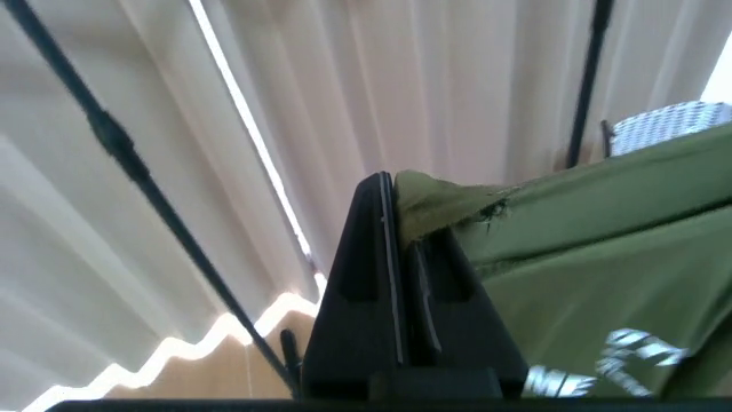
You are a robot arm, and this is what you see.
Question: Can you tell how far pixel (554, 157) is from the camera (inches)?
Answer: Around 41.0in

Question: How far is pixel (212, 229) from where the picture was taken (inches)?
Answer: Around 37.2in

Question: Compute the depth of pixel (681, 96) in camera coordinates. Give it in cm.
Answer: Around 101.2cm

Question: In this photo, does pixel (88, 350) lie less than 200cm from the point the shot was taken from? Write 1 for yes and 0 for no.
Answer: 1

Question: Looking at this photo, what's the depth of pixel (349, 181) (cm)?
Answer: Around 94.9cm

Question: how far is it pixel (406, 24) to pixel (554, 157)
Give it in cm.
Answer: Around 57.6cm

